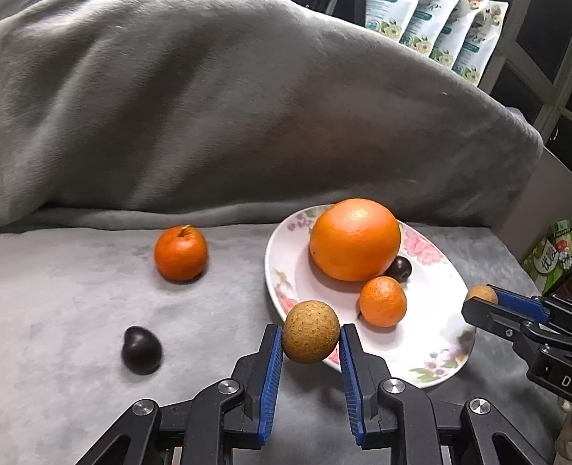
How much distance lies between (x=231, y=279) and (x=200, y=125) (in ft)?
0.396

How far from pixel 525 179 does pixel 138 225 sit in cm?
53.2

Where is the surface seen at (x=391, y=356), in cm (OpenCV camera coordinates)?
(7.3, 8.6, 17.6)

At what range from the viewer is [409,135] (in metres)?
0.252

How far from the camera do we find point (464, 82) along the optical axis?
8.92 inches

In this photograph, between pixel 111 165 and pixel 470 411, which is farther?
pixel 111 165

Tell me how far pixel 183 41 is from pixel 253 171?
125 mm

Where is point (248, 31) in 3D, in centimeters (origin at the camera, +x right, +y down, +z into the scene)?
(-3.0, -14.3, 16.5)

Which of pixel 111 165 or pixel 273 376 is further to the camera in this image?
pixel 111 165

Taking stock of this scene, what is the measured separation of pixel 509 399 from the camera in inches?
6.14

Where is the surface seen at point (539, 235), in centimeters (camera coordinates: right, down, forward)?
(65.9, -1.0, 52.7)

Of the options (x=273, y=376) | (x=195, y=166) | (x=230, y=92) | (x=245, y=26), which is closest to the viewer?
(x=273, y=376)

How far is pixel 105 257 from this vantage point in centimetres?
19.5

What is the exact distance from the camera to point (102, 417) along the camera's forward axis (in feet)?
0.361

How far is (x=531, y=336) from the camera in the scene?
10.3cm

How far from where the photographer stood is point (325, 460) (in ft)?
0.394

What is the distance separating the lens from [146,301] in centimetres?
17.8

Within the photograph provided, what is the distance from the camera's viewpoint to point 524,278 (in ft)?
1.003

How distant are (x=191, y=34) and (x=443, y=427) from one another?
0.241m

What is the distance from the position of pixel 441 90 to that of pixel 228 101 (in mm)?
200

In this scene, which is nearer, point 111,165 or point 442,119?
point 111,165

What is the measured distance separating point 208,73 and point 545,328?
0.905 feet

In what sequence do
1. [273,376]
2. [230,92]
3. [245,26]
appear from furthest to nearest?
[230,92] > [245,26] > [273,376]
